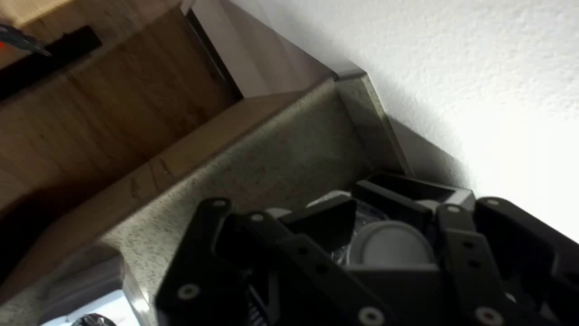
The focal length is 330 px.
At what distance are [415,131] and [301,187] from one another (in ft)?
0.865

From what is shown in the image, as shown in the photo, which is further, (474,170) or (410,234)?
(474,170)

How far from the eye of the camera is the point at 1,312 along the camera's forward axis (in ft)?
1.747

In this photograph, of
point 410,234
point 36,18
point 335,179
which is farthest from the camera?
point 335,179

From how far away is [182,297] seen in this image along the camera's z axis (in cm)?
8.3

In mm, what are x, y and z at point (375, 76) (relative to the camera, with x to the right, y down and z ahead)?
(164, -170, 650)

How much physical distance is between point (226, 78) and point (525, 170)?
1.184 metres

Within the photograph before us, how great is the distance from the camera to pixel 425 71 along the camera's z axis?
1.798 ft

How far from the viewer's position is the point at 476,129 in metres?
0.541

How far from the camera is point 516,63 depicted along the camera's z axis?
0.429 metres

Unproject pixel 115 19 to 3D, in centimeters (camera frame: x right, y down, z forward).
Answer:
(-66.7, -54.7, 125.8)

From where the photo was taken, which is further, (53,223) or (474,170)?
(53,223)

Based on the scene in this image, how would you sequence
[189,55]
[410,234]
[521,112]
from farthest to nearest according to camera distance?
[189,55]
[521,112]
[410,234]

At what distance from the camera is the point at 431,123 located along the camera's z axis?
611 millimetres

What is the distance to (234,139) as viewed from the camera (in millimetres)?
684

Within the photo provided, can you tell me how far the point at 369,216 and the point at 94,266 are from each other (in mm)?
605

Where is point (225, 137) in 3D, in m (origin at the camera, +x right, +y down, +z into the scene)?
(-0.151, -0.059, 0.753)

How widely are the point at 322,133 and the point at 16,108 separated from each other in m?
1.131

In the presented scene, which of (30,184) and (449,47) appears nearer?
(449,47)

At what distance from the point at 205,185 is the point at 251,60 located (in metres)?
0.599

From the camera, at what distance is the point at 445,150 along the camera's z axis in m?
0.627

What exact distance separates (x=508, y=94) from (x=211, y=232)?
0.498m

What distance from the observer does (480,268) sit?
0.084 meters
